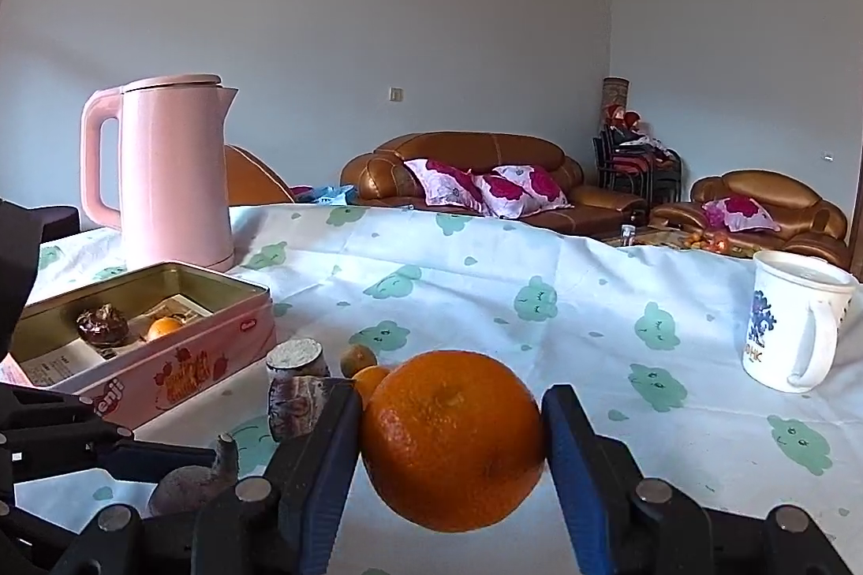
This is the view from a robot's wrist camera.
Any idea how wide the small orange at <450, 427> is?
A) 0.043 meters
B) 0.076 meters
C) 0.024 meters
A

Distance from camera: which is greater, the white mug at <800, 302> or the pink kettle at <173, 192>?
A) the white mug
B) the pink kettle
B

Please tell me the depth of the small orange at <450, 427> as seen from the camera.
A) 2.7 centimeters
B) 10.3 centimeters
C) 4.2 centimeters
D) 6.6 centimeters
B

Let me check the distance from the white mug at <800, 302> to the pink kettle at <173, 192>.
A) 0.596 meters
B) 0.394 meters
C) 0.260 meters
A

